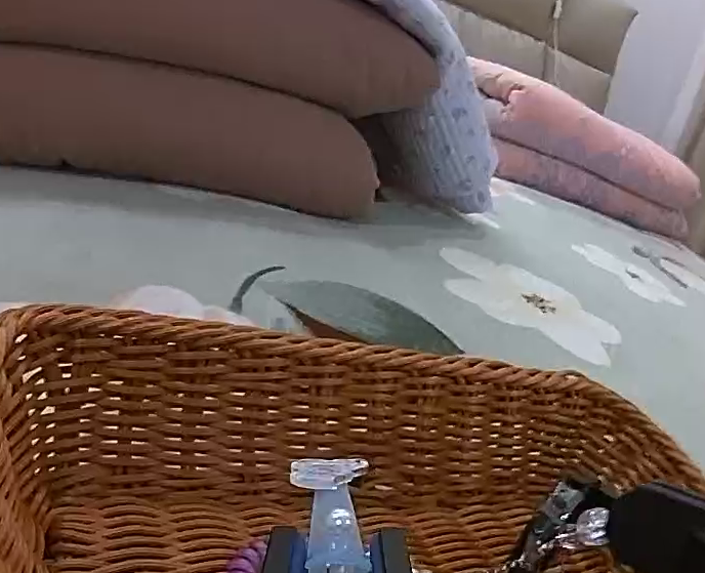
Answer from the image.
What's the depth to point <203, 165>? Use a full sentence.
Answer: Relative to the camera, point <203, 165> sits at a depth of 54.9 centimetres.
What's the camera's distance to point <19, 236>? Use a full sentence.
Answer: Looking through the camera, point <19, 236> is about 38.4 centimetres away.
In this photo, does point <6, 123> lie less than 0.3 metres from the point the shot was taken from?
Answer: No
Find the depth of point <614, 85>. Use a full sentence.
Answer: Seen from the camera, point <614, 85> lies at a depth of 209.0 centimetres.
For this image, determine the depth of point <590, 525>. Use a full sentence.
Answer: Point <590, 525> lies at roughly 19.0 centimetres from the camera.
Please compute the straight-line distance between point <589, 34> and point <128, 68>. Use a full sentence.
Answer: Between point <589, 34> and point <128, 68>, the distance is 174.3 centimetres.
